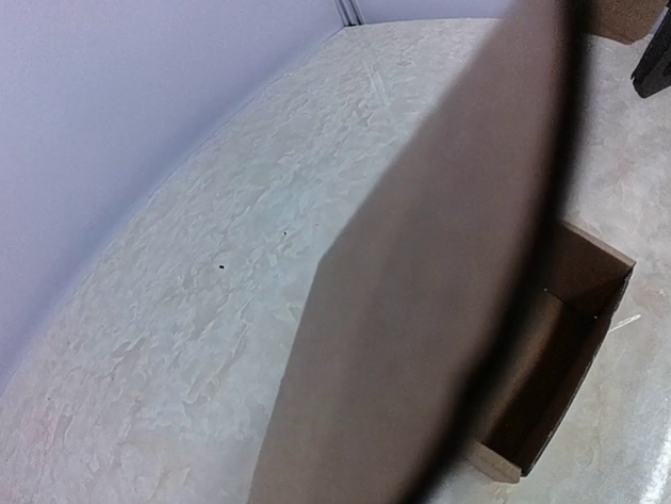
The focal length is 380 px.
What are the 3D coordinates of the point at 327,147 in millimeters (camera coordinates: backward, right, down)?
(-389, -8, -111)

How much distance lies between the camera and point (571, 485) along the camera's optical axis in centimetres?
13.3

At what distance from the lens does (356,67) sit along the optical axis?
0.51 m

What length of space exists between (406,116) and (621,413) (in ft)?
1.09

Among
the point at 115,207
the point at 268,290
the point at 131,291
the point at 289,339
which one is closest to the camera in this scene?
the point at 289,339

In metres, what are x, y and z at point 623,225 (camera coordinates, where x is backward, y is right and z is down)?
(-0.204, 0.197, -0.018)

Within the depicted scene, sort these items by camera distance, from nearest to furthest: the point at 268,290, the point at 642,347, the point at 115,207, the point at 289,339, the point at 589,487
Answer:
the point at 589,487
the point at 642,347
the point at 289,339
the point at 268,290
the point at 115,207

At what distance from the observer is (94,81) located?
0.41 m

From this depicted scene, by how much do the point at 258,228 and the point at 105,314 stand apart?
0.21 m

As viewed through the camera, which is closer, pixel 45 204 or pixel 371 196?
pixel 371 196

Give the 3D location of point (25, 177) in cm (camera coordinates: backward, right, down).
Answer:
(-37.4, -41.3, -9.9)

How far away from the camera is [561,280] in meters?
0.18

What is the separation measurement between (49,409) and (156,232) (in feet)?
0.81

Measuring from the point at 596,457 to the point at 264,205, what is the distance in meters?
0.34

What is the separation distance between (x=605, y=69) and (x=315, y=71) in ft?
1.37

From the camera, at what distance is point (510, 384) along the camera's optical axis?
0.586ft

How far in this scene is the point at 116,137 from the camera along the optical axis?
1.515 feet

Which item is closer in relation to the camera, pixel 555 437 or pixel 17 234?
pixel 555 437

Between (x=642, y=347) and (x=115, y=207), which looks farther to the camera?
(x=115, y=207)

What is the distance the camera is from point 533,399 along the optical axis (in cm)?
16.6

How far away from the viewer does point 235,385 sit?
9.72 inches

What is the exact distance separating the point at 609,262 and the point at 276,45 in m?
0.65

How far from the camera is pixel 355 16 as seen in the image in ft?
2.33
